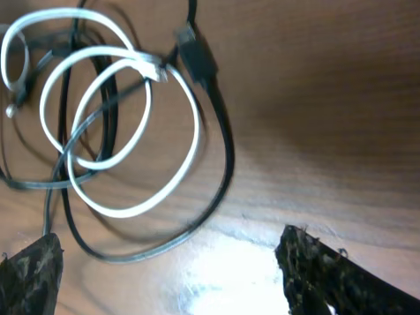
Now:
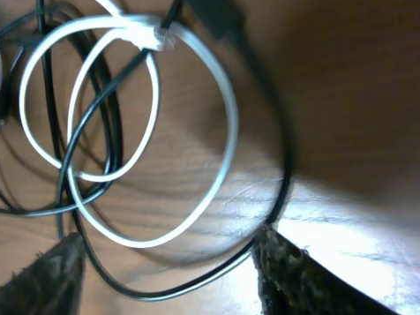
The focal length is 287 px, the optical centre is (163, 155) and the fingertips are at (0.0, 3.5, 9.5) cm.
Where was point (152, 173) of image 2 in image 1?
[132, 168]
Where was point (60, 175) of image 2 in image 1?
[59, 157]
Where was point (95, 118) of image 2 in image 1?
[98, 120]
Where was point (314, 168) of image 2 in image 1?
[243, 181]
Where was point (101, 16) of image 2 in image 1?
[120, 48]
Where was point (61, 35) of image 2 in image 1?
[86, 55]
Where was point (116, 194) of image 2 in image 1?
[101, 180]
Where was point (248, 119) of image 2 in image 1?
[207, 140]
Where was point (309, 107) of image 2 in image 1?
[246, 139]
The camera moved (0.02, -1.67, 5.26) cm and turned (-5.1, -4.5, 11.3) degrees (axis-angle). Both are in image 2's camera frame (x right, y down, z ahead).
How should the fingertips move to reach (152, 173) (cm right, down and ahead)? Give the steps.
Same point in image 1: (132, 168)
Lens distortion: small
Without the rotation = (132, 168) rotated by (5.1, 4.5, -11.3) degrees = (155, 146)
Parallax in y = 146 - 173 = -27 px
Pixels from centre = 146 - 155 = -9 px
Depth = (focal length * move down - pixels from centre * move ahead) / parallax = (287 * (-1.67) - (-9) * 5.26) / (-27) = (-479.29 - (-47.34)) / (-27) = -431.95 / (-27) = 16.0 cm
Right of the camera = (x - centre x) * depth / focal length = (152 - 163) * 16.0 / 287 = -0.6 cm
Down from the camera = (y - centre y) * depth / focal length = (173 - 155) * 16.0 / 287 = 1.0 cm
Offset = (right, down, depth) - fingertips = (-0.6, 1.0, 16.0) - (0.0, 3.5, 9.5) = (-0.6, -2.5, 6.5) cm
If I closed now, would that point be between the fingertips? no
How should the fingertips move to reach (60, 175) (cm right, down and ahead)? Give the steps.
Same point in image 1: (59, 157)
Lens distortion: small
Without the rotation = (59, 157) rotated by (5.1, 4.5, -11.3) degrees = (84, 150)
Parallax in y = 150 - 175 = -25 px
Pixels from centre = 150 - 155 = -5 px
Depth = (focal length * move down - pixels from centre * move ahead) / parallax = (287 * (-1.67) - (-5) * 5.26) / (-25) = (-479.29 - (-26.3)) / (-25) = -452.99 / (-25) = 18.1 cm
Right of the camera = (x - centre x) * depth / focal length = (60 - 163) * 18.1 / 287 = -6.5 cm
Down from the camera = (y - centre y) * depth / focal length = (175 - 155) * 18.1 / 287 = 1.3 cm
Offset = (right, down, depth) - fingertips = (-6.5, 1.3, 18.1) - (0.0, 3.5, 9.5) = (-6.5, -2.2, 8.6) cm
If I closed now, would that point be between the fingertips? no
